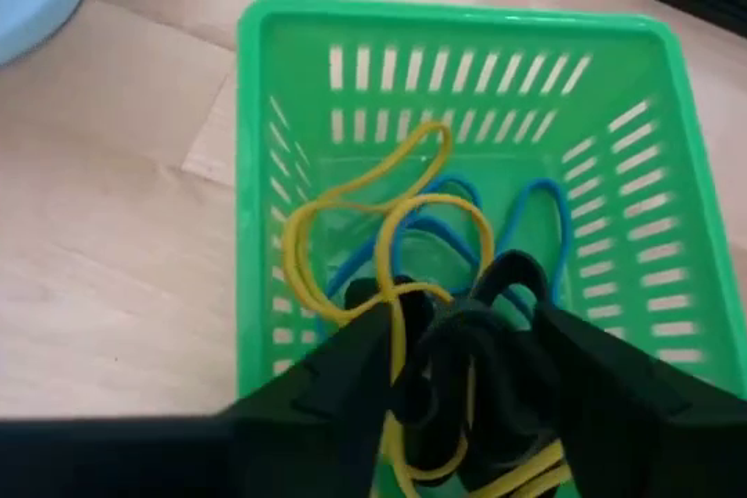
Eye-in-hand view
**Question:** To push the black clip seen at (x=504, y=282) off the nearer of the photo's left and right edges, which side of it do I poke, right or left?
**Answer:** left

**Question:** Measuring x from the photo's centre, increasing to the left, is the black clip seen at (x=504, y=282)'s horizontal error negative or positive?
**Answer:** negative

